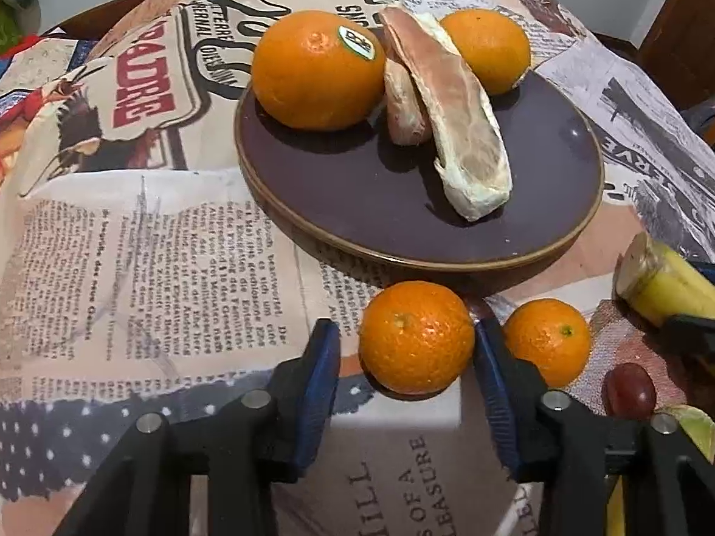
<question>The small orange at pixel (415,329) is the target. Does the dark plate at pixel (371,197) need to go farther from the camera or closer to it to reach it? Answer with one word.</question>
<answer>Closer.</answer>
<question>Across the image, toward the small orange at pixel (415,329), which way does the dark brown fruit at pixel (628,389) need to go? Left or right?</question>
<answer>Left.</answer>
<question>Is the small orange at pixel (415,329) too wide relative to a 61mm gripper opening?</question>
<answer>Nope.</answer>
<question>The dark brown fruit at pixel (628,389) stays put; if you carried the dark plate at pixel (371,197) there, would you move it right or left across the image?</question>
<answer>Right.</answer>
<question>The dark plate at pixel (371,197) doesn't move. Which way, right or left, does the newspaper-print cloth at pixel (91,302) need to travel in the image to reach it?</question>
<answer>Right.</answer>
<question>As seen in the frame, should the small orange at pixel (415,329) be carried up or down to reach the dark plate at pixel (371,197)?</question>
<answer>Up.</answer>
